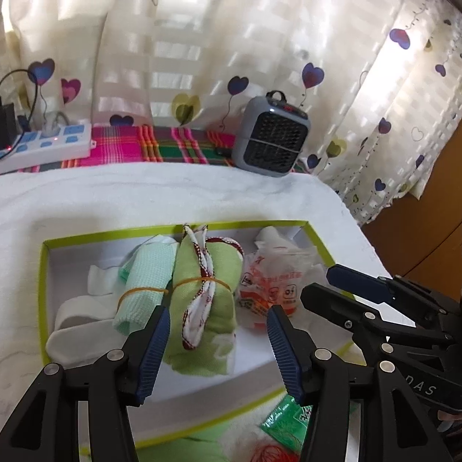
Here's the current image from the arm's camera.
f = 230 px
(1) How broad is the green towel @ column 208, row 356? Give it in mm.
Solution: About 43 mm
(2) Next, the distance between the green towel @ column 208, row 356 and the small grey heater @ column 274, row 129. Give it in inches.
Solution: About 12.9 in
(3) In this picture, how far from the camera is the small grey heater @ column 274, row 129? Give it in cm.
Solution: About 31.0 cm
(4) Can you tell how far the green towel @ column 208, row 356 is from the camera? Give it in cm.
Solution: About 12.4 cm
